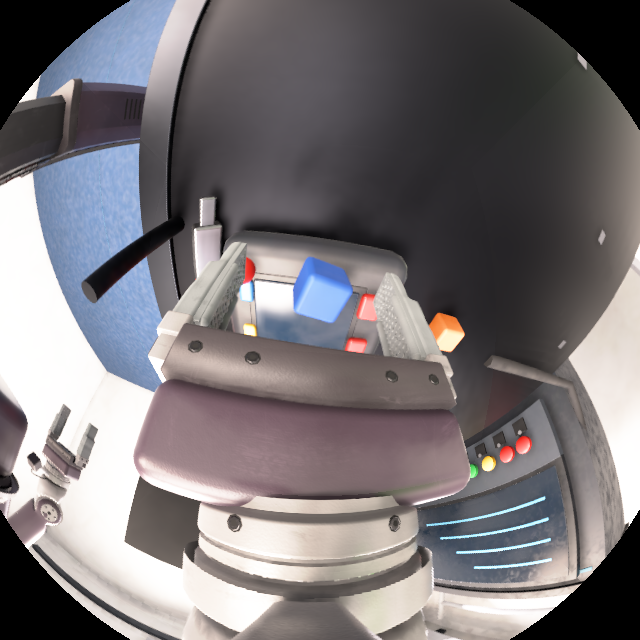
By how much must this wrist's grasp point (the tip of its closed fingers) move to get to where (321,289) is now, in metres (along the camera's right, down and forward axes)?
(0.005, 0.008, 0.022)

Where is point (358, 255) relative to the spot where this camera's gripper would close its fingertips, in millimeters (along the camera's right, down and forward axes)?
(41, -31, 59)

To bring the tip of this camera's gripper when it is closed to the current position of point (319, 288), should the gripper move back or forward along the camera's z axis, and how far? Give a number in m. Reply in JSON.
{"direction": "forward", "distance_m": 0.021}

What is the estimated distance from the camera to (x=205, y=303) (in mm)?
86

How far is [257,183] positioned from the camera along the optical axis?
0.197m

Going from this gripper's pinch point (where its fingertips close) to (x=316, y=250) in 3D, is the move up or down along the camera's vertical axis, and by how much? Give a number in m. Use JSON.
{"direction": "up", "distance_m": 0.035}

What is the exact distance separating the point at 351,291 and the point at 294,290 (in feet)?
0.172

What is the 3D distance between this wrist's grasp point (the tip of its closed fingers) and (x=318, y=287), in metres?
0.022

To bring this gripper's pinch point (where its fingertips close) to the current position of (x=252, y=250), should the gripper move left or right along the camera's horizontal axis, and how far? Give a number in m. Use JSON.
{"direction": "left", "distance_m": 0.062}

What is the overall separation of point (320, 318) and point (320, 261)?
0.163 feet

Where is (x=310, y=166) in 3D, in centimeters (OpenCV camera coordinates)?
(-0.9, -15.1, 18.5)

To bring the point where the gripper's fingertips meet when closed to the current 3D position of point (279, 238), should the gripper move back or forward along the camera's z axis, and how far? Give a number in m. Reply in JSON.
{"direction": "forward", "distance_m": 0.059}

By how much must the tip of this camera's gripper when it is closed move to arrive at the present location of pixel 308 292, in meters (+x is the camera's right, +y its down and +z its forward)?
(-0.005, 0.010, 0.022)

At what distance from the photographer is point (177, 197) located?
0.657ft

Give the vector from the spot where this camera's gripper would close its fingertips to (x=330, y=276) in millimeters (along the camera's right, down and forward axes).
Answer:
(12, -3, 24)

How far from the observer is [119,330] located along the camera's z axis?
1672 millimetres

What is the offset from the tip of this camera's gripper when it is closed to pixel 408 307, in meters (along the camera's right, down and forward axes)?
(0.053, 0.025, -0.031)

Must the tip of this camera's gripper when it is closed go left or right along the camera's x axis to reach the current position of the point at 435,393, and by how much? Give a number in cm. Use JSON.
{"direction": "right", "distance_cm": 4.3}

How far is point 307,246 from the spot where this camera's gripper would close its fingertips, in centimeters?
6.9

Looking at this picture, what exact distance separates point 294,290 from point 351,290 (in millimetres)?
52
